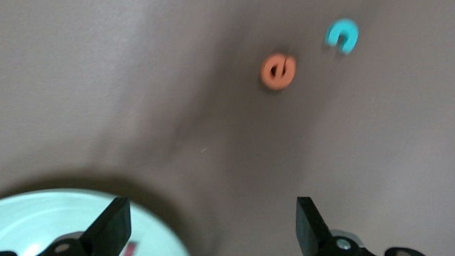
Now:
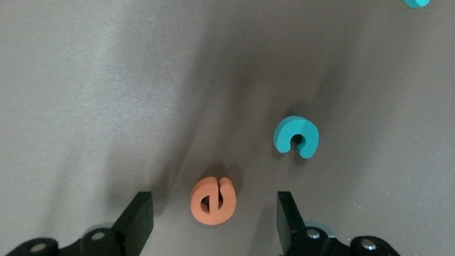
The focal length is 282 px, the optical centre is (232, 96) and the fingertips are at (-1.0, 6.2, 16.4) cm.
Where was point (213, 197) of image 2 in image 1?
[280, 67]
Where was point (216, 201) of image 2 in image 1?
[281, 70]
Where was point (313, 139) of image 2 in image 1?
[353, 38]
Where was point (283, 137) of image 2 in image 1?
[333, 33]
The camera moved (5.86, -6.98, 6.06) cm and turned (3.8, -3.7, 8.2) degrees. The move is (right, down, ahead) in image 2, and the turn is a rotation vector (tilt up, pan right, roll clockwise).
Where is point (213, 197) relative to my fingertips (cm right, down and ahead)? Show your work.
Match in image 1: (280, 67)
Lens distortion: small
Without the rotation = (280, 67) rotated by (-3.8, 3.7, -8.2) degrees = (295, 78)
Parallax in y = 78 − 197 = -119 px
Pixels from centre = 78 − 96 = -18 px
Depth = (focal length × move down − pixels from centre × move ahead) ÷ parallax = (282 × (-6.98) − (-18) × 6.06) ÷ (-119) = (-1968.36 − (-109.08)) ÷ (-119) = -1859.28 ÷ (-119) = 15.6 cm
Right of the camera = (x − centre x) × depth ÷ focal length = (213 − 232) × 15.6 ÷ 282 = -1.1 cm
Down from the camera = (y − centre y) × depth ÷ focal length = (197 − 96) × 15.6 ÷ 282 = 5.6 cm
From the fingertips = (right, down, depth) − fingertips = (-1.1, 5.6, 15.6) − (-1.0, 6.2, 16.4) = (-0.1, -0.6, -0.8) cm
Between the fingers? yes
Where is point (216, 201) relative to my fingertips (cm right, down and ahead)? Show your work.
Match in image 1: (281, 70)
Lens distortion: small
Without the rotation = (281, 70) rotated by (-3.8, 3.7, -8.2) degrees = (297, 80)
Parallax in y = 80 − 201 = -121 px
Pixels from centre = 80 − 96 = -16 px
Depth = (focal length × move down − pixels from centre × move ahead) ÷ parallax = (282 × (-6.98) − (-16) × 6.06) ÷ (-121) = (-1968.36 − (-96.96)) ÷ (-121) = -1871.4 ÷ (-121) = 15.5 cm
Right of the camera = (x − centre x) × depth ÷ focal length = (216 − 232) × 15.5 ÷ 282 = -0.9 cm
Down from the camera = (y − centre y) × depth ÷ focal length = (201 − 96) × 15.5 ÷ 282 = 5.8 cm
From the fingertips = (right, down, depth) − fingertips = (-0.9, 5.8, 15.5) − (-1.0, 6.2, 16.4) = (0.1, -0.4, -0.9) cm
Between the fingers? yes
